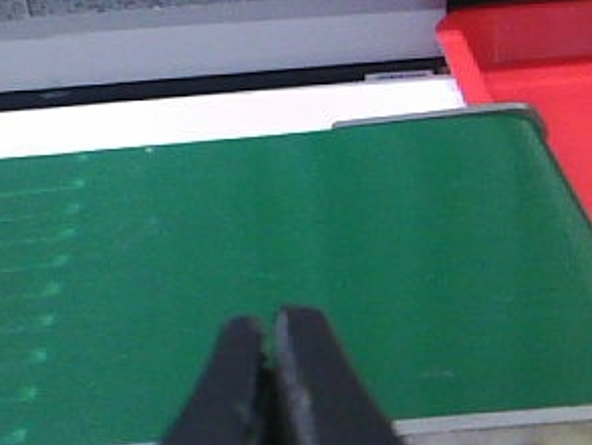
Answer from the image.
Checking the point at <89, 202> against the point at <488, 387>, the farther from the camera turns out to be the point at <89, 202>.
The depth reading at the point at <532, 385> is 10 in.
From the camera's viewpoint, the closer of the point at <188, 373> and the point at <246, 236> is the point at <188, 373>.
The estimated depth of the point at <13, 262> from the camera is 12 in.
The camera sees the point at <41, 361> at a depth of 11 in.
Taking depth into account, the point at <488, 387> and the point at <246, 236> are 4 in apart.
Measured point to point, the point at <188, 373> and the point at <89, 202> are 4 in apart.
